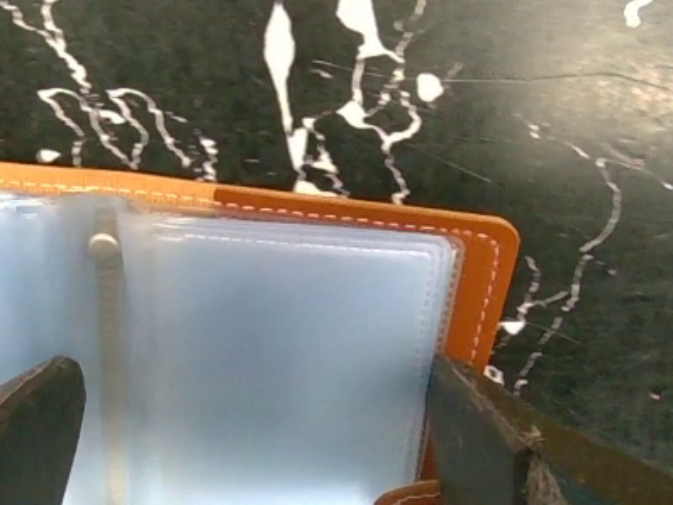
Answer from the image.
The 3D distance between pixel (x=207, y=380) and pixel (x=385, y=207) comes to 52 millimetres.
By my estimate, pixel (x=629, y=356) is 153 millimetres from the camera.
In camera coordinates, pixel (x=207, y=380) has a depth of 152 millimetres.
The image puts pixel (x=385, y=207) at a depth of 139 millimetres.
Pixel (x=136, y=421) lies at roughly 157 millimetres from the camera.
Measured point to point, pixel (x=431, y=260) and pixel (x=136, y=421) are 73 millimetres apart.
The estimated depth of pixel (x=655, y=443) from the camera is 162 millimetres.
